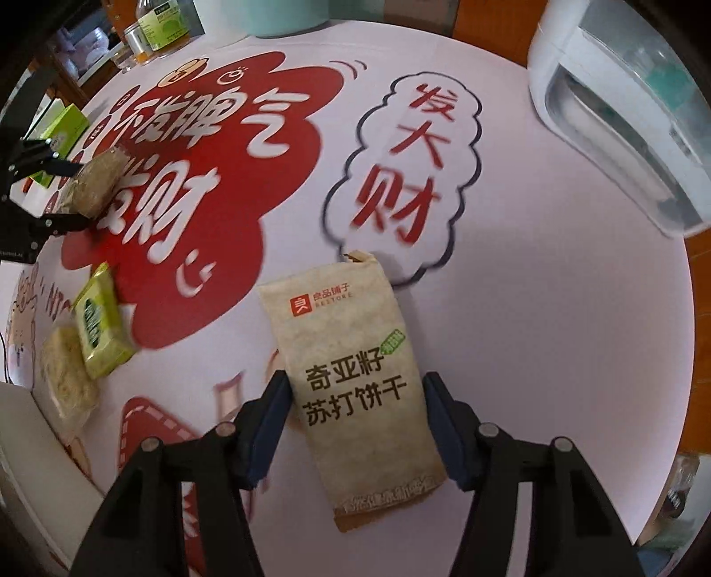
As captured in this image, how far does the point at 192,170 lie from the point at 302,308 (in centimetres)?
14.5

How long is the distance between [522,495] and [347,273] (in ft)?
0.529

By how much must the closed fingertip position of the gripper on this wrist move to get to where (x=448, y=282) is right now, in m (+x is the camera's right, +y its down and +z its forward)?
(0.046, -0.048, 0.003)

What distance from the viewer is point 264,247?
0.138 metres

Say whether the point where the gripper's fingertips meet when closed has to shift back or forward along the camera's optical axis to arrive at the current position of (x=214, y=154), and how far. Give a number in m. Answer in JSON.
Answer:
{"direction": "forward", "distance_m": 0.025}

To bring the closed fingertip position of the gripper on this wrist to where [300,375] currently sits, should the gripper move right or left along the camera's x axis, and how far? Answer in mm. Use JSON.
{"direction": "left", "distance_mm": 24}

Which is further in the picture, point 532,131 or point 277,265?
point 532,131

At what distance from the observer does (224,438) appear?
6.5 cm

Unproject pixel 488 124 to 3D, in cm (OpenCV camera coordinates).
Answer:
(10.4, -14.3, 16.0)

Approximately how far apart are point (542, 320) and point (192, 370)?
196 mm

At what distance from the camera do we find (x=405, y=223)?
140 mm

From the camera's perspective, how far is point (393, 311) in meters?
0.111

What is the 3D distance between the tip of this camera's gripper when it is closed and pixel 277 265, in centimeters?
7.1

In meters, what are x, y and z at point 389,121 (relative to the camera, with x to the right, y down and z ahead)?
(0.023, -0.129, 0.158)

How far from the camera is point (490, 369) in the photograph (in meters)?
0.123

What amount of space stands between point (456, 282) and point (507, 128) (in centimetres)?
15.2

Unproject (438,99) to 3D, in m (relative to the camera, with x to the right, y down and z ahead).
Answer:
(0.066, -0.167, 0.165)

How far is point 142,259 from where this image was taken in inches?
5.42

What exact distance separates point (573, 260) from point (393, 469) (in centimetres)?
16.6

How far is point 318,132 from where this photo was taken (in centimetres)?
15.5

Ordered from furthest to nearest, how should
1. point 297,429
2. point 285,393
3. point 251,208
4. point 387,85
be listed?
point 387,85 > point 251,208 > point 297,429 > point 285,393

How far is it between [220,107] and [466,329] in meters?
0.257

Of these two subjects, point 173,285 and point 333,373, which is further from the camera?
point 173,285

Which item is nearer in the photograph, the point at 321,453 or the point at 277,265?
the point at 321,453

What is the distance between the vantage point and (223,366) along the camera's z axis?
0.408 feet

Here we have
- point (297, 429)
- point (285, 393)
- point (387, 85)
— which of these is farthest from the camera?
point (387, 85)

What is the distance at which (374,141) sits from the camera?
153 mm
